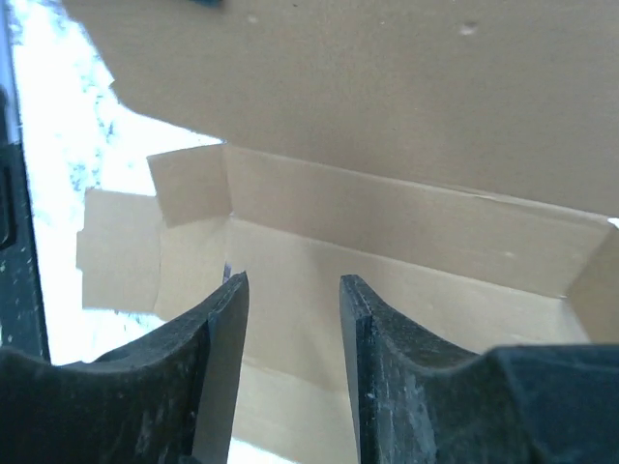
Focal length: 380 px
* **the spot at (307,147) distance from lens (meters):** 0.17
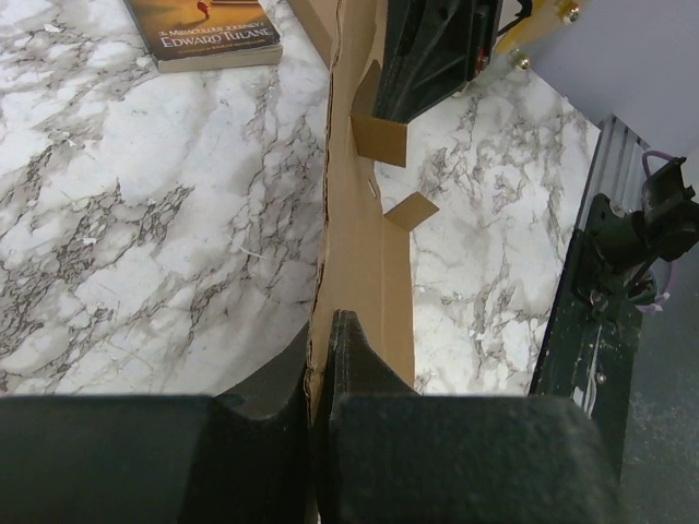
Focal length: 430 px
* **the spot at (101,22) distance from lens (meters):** 0.39
